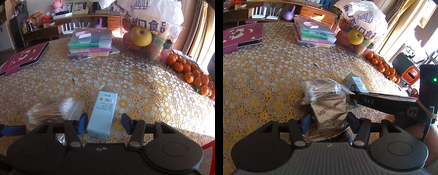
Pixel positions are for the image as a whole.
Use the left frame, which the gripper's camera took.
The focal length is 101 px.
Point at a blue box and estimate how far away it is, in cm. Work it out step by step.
Pixel: (103, 110)
Edges: (93, 108), (113, 114)
Span in the image = sqrt((113 - 93)^2 + (114 - 108)^2) = 21 px
Physical span ≈ 3.0 cm
Depth = focal length * physical span / span in the image = 101 * 3.0 / 21 = 14.4 cm
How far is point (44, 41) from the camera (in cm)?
158.5
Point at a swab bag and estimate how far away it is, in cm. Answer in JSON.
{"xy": [53, 112], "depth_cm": 13.1}
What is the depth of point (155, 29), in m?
0.20
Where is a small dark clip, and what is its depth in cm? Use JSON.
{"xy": [73, 81], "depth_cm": 22.4}
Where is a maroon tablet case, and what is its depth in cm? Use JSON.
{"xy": [22, 58], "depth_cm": 28.5}
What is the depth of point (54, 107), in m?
0.14
